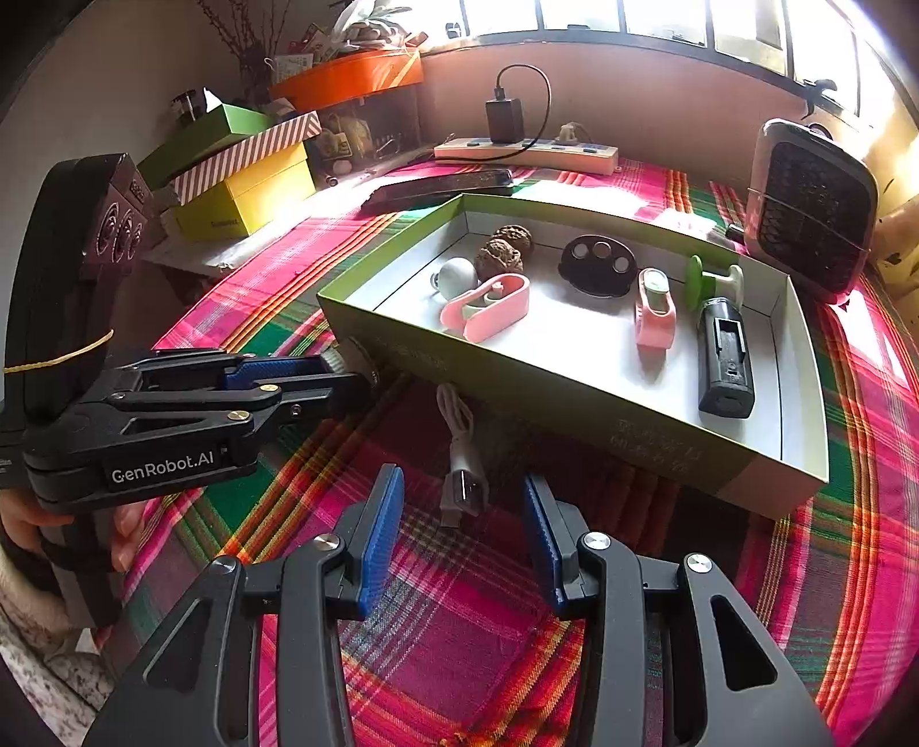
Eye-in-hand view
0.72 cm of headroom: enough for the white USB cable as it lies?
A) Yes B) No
B
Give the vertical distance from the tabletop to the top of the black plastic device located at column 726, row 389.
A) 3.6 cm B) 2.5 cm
B
